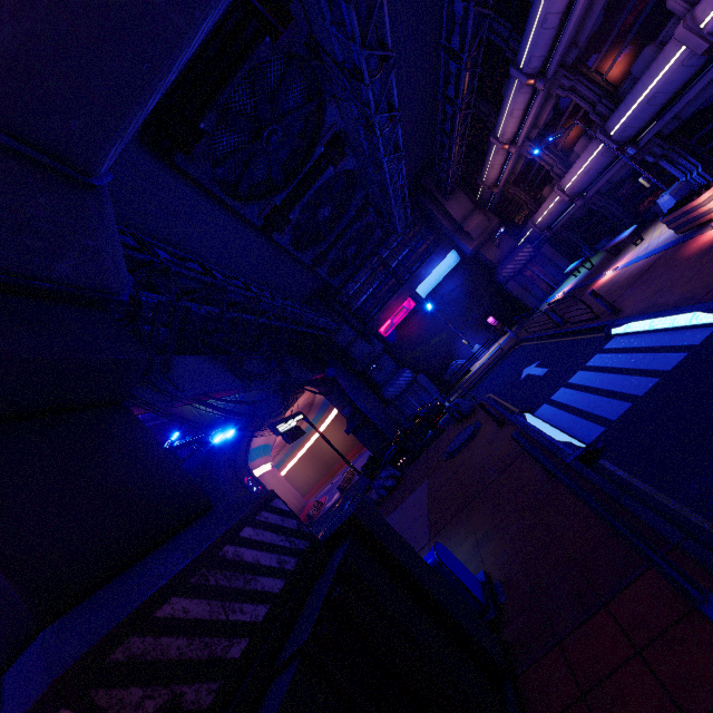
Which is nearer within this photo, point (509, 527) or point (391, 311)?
point (509, 527)

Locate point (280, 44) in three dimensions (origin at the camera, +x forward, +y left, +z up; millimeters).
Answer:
(9000, 1927, 7889)

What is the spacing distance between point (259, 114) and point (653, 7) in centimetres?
1289

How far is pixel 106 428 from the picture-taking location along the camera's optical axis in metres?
4.30

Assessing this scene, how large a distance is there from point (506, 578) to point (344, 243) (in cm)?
2031

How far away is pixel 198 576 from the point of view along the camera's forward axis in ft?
10.3

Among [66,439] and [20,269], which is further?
[20,269]

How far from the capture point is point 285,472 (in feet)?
253

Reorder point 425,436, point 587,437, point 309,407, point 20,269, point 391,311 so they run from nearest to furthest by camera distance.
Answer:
1. point 20,269
2. point 587,437
3. point 425,436
4. point 391,311
5. point 309,407

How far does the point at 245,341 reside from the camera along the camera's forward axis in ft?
56.2

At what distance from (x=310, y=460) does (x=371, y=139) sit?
65.4m

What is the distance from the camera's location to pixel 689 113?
12.8 metres

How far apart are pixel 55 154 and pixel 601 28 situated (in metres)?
18.0

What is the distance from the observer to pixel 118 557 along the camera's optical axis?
3262mm

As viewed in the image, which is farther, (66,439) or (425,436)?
(425,436)

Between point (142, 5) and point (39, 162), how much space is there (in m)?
1.73

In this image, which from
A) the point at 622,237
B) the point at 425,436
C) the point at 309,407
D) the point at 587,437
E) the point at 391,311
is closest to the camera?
the point at 587,437

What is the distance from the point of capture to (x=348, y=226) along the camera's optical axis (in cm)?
2067

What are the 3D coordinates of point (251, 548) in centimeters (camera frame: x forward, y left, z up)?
(380, 112, -205)

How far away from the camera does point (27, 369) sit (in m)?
3.63

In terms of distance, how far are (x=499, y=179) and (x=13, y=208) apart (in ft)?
87.1

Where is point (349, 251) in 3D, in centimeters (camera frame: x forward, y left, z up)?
(2300, 47, 679)

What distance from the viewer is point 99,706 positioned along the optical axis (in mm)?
2061
